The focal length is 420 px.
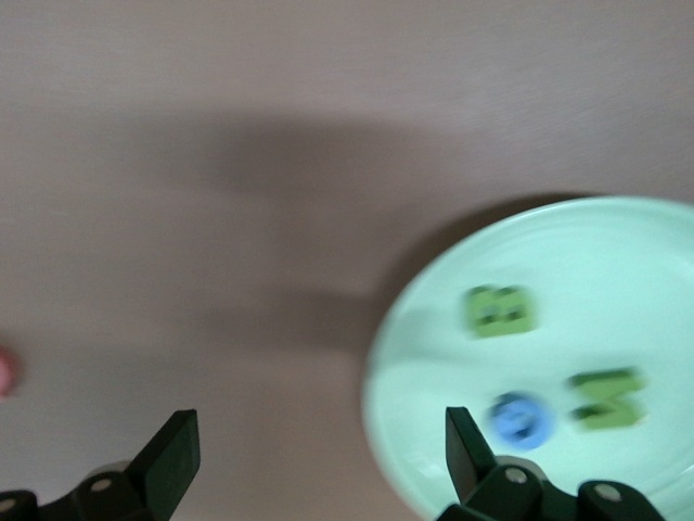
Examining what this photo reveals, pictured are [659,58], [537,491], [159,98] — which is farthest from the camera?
[159,98]

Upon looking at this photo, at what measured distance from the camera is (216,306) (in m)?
0.231

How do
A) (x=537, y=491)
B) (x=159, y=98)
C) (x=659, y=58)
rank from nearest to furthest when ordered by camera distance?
(x=537, y=491)
(x=659, y=58)
(x=159, y=98)

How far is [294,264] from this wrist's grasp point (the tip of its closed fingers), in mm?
82

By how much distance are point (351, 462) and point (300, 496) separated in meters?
0.044

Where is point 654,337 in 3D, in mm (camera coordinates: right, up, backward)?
(149, -37, -203)

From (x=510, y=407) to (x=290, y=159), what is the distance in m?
0.170

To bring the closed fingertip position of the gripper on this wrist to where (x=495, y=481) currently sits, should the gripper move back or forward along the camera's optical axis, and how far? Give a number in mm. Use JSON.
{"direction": "back", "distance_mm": 62}

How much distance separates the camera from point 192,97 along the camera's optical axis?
0.199 m

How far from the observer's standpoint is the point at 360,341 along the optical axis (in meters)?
0.227

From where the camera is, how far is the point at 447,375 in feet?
0.729

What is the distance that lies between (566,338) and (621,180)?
7.9cm

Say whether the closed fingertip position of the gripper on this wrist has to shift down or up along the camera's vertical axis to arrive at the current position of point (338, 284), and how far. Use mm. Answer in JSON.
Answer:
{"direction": "up", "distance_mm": 48}

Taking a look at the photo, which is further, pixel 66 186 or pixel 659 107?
pixel 66 186

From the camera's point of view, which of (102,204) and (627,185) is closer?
(627,185)

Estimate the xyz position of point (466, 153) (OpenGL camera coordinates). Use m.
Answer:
(0.054, 0.050, -0.193)

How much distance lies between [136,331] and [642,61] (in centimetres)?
28.4

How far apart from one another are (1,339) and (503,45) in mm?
322

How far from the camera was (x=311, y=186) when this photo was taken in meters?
0.205

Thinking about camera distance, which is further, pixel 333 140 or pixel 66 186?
pixel 66 186

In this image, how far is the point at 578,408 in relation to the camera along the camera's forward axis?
0.219 metres

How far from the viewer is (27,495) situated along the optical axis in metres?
0.099

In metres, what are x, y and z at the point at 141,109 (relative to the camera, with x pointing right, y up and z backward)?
(-0.102, 0.075, -0.203)

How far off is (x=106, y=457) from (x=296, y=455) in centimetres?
13.0

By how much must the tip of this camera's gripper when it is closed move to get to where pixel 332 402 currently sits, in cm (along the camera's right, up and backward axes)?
(0.1, -2.1, -7.7)

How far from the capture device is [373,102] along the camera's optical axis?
191mm

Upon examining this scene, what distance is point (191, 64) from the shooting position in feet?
0.638
